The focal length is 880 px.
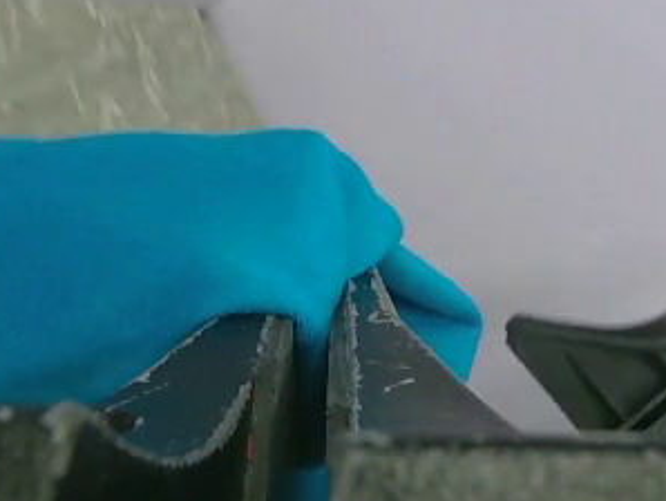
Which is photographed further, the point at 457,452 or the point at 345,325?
the point at 345,325

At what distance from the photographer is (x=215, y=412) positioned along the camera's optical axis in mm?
80

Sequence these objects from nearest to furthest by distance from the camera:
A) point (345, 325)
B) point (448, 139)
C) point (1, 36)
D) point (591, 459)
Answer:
point (591, 459), point (345, 325), point (1, 36), point (448, 139)

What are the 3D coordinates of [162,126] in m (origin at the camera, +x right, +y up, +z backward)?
(-0.175, 0.128, -0.897)

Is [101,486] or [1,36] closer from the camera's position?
[101,486]

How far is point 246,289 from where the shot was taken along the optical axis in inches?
4.58

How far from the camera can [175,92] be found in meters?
0.939

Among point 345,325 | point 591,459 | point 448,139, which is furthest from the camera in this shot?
point 448,139

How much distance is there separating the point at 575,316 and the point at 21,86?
22.70 inches

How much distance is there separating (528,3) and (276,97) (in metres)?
0.333

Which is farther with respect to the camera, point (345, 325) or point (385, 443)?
point (345, 325)

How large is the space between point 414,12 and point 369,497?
929mm

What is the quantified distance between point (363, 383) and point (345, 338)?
0.048 ft

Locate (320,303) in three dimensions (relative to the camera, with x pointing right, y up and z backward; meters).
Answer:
(-0.002, -0.007, -0.114)

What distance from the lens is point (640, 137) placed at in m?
0.811

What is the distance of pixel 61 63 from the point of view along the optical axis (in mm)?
841

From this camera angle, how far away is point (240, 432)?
74 millimetres

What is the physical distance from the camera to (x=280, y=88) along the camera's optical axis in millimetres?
1036

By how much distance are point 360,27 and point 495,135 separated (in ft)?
0.656

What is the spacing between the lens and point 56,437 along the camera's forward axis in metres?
0.035

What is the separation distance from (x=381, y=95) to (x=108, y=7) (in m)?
0.311

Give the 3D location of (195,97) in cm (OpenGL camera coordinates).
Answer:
(-15.1, 17.0, -96.0)

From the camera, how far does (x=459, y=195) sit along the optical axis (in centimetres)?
92.9
